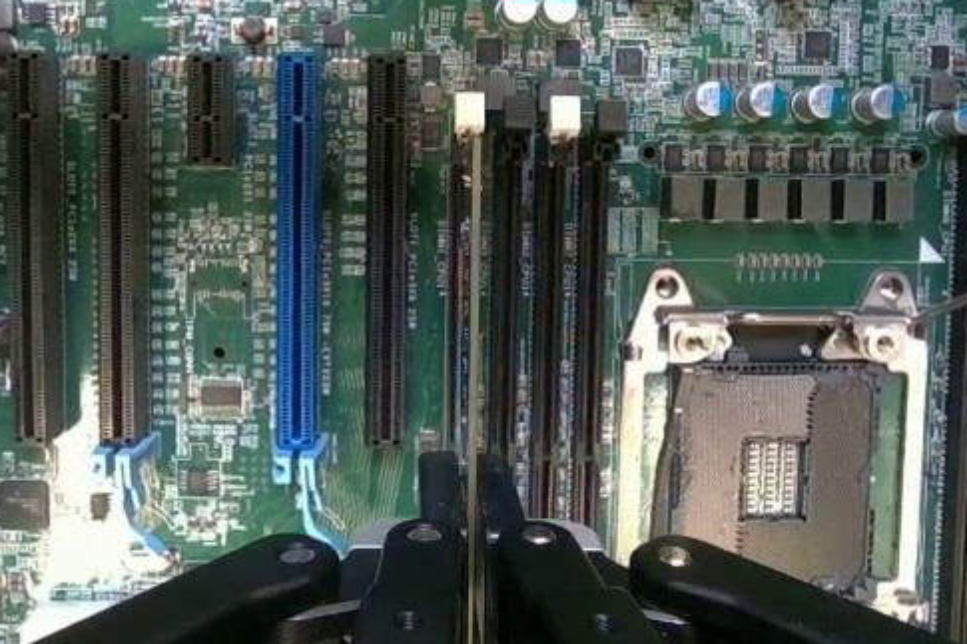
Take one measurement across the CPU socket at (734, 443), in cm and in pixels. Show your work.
True size ≈ 7.7 cm
Endpoints: (619, 442), (926, 445)
Size in pixels = √((926 - 619)² + (445 - 442)²) = 307 px
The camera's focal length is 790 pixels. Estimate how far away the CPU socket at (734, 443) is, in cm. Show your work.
Depth = focal length × true size / size in pixels = 790 × 7.7 / 307 = 19.8 cm
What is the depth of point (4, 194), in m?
0.184
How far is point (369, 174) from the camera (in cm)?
18.2
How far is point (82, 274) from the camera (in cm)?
18.5
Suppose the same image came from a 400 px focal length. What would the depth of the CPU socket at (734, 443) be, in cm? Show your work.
Depth = focal length × true size / size in pixels = 400 × 7.7 / 307 = 10.0 cm
